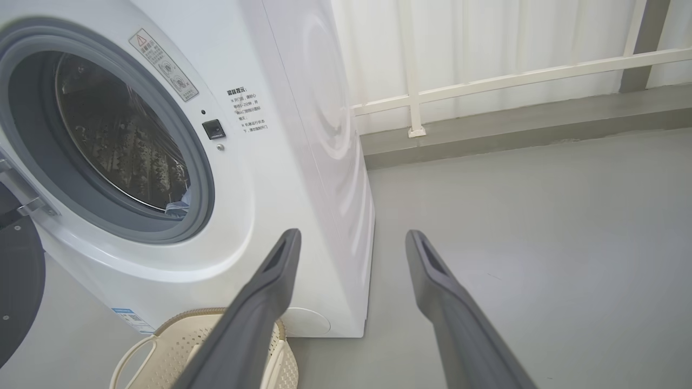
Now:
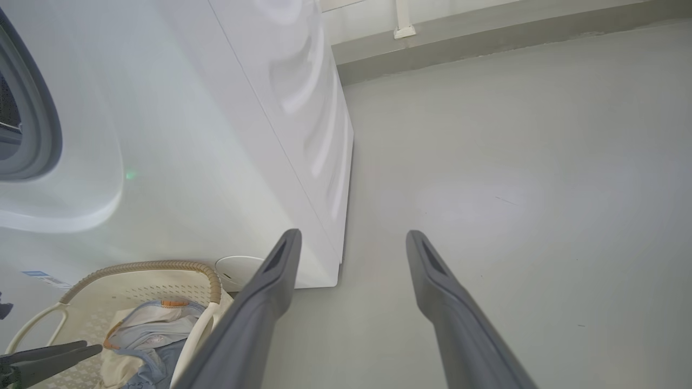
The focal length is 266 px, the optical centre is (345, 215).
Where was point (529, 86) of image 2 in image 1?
[516, 183]
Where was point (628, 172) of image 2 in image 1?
[590, 259]
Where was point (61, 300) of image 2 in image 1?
[155, 333]
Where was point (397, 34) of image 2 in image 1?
[410, 134]
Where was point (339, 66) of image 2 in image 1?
[365, 156]
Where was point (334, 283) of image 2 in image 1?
[361, 335]
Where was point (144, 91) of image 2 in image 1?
[279, 213]
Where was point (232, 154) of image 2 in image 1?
[317, 245]
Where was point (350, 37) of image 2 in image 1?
[373, 132]
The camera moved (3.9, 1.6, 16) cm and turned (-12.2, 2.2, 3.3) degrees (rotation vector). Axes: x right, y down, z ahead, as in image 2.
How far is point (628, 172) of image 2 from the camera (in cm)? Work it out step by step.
In image 1: (590, 259)
Lens distortion: too large to triangulate
Estimated depth ≈ 42.4 cm
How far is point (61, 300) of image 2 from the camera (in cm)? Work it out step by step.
In image 1: (155, 333)
Lens distortion: too large to triangulate
Estimated depth ≈ 37.4 cm
